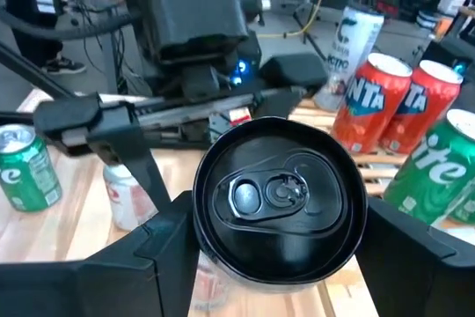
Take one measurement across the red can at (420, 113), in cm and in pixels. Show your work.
True span ≈ 12.6 cm
Opposite edges: (401, 153), (444, 65)
Apparent span = √((444 − 401)² + (153 − 65)²) = 98 px
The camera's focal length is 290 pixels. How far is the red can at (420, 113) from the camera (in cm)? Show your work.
Distance from the camera = focal length × true span ÷ apparent span = 290 × 12.6 ÷ 98 = 37.3 cm
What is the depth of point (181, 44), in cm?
13.6
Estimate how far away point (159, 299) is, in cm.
6.5
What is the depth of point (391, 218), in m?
0.080
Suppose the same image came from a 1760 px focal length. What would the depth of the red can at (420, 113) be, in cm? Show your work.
Distance from the camera = focal length × true span ÷ apparent span = 1760 × 12.6 ÷ 98 = 226.3 cm
